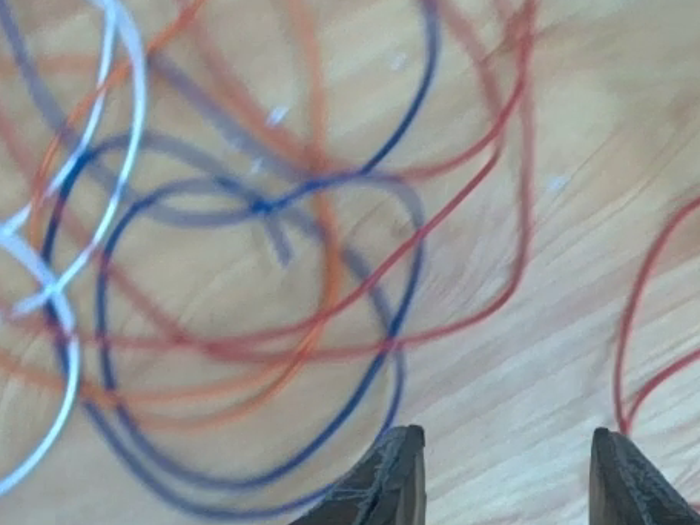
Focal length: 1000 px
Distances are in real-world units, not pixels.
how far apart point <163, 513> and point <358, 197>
Roughly 9.5cm
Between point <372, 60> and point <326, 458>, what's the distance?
Roughly 10.8cm
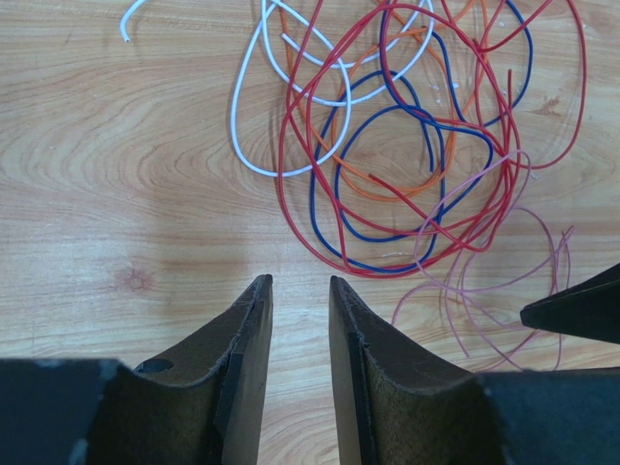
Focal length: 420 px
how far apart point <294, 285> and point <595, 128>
Roughly 23.1cm
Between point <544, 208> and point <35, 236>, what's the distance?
Roughly 28.0cm
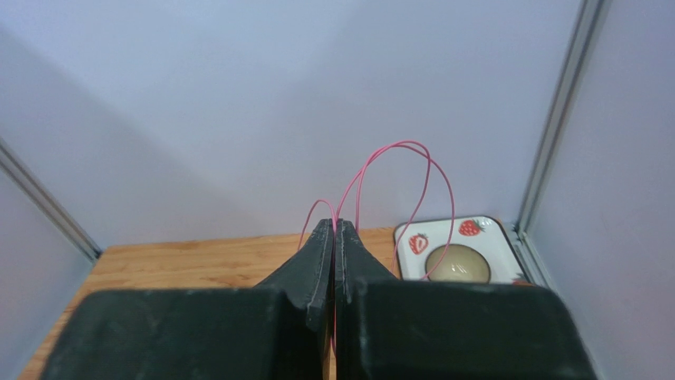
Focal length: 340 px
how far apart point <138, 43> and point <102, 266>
Roughly 64.5cm
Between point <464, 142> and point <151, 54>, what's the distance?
Roughly 63.7cm
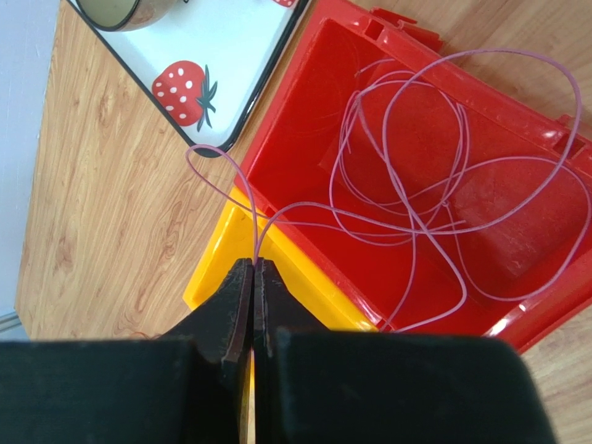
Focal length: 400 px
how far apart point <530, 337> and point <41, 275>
Roughly 83.6cm
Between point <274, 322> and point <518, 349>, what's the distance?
Roughly 17.9cm
